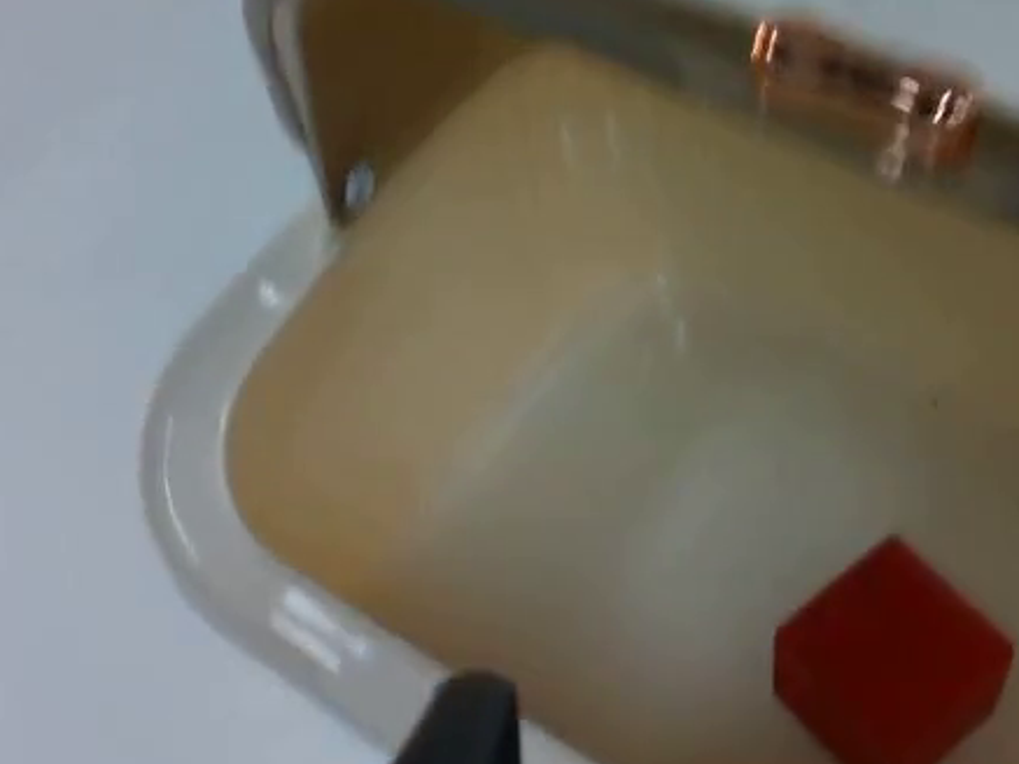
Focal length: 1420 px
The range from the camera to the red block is 0.409 m.
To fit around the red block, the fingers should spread 0.063 m.
